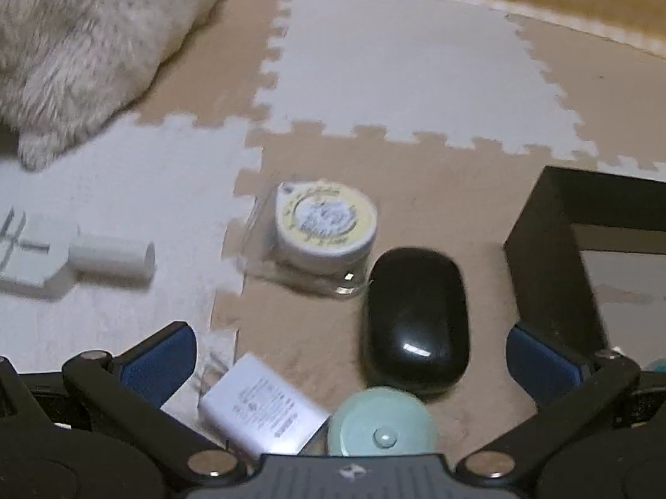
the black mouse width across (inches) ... 2.0
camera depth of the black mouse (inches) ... 8.2
